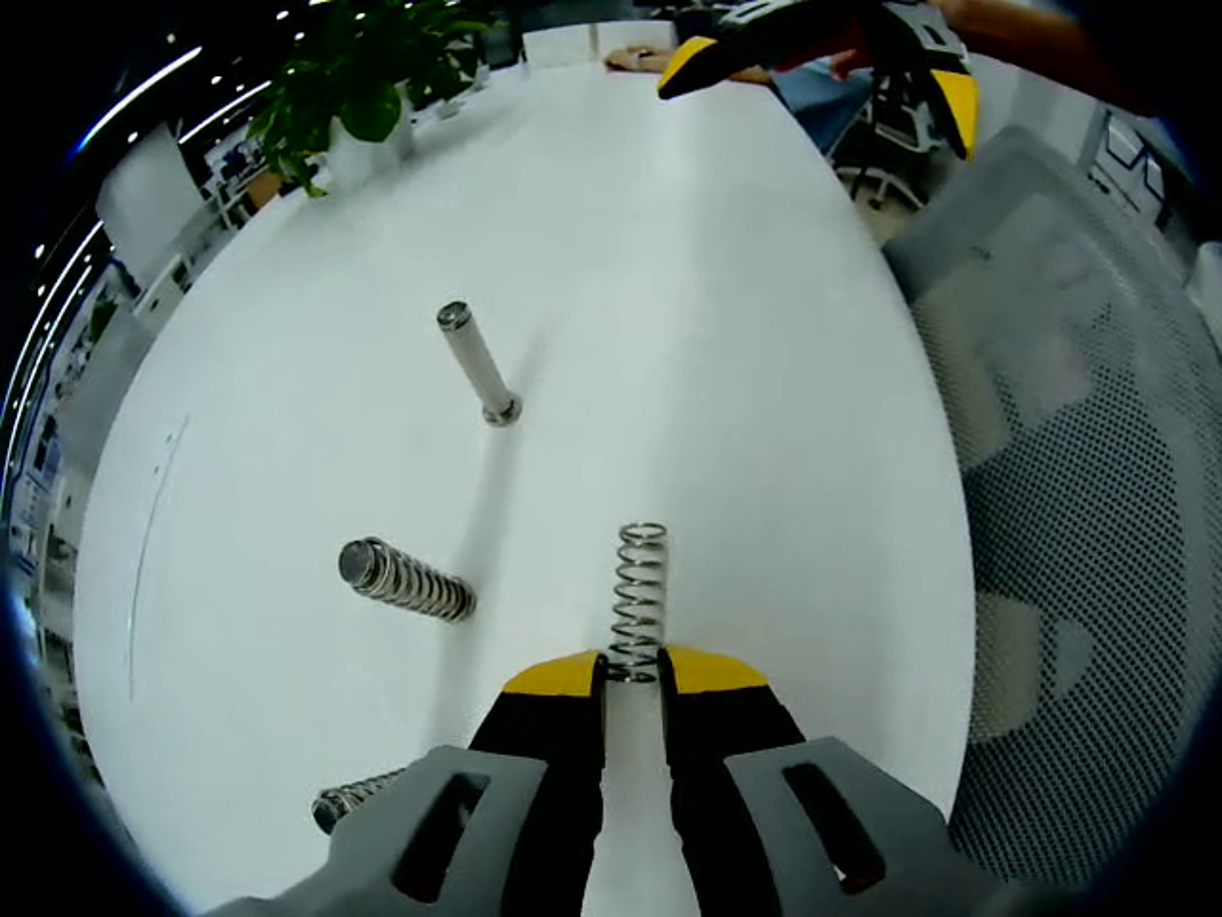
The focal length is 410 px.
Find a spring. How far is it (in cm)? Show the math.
Location: (638, 591)
Edge pixels: (617, 600), (663, 604)
Size in the image = √((663 − 617)² + (604 − 600)²) = 46 px
True size ≈ 1.6 cm
Depth = focal length × true size / size in the image = 410 × 1.6 / 46 = 14.3 cm
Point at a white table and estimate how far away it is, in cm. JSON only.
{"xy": [764, 342], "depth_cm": 18.0}
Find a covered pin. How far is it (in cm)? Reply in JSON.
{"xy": [407, 581], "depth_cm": 9.8}
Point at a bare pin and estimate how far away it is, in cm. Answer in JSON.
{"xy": [476, 363], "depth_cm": 13.7}
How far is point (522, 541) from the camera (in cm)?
14.5
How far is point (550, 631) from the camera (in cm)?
13.0
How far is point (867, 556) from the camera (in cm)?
13.2
